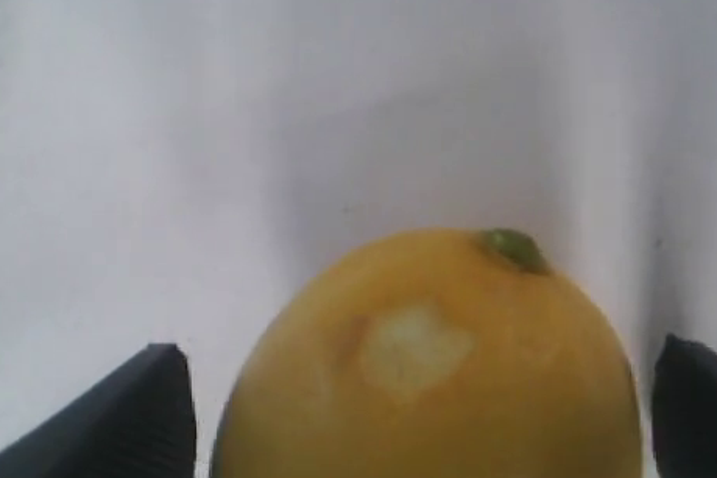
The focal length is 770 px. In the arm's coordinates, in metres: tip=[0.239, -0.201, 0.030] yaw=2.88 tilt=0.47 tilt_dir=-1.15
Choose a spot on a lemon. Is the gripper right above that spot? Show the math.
Lemon: pixel (424, 430)
Spot straight below the gripper: (424, 396)
Offset right in the image: about 0.011 m
Offset up in the image: about 0.006 m, after correcting for the viewing angle (in raw pixels, the point is below the landing spot)
Image right, in the arm's axes = (cos(yaw), sin(yaw)) = (cos(2.88), sin(2.88)) = (-0.966, 0.259)
Image up, in the arm's axes = (-sin(yaw), cos(yaw)) = (-0.259, -0.966)
Move = offset right * image right + offset up * image up = 0.011 * (-0.966, 0.259) + 0.006 * (-0.259, -0.966) = (-0.012, -0.003) m
New position = tip + move = (0.239, -0.201) + (-0.012, -0.003) = (0.227, -0.204) m
Length of the move = sqrt((-0.012)^2 + (-0.003)^2) = 0.012 m
Lined up (within 0.02 m)? 0.012 < 0.02, so yes
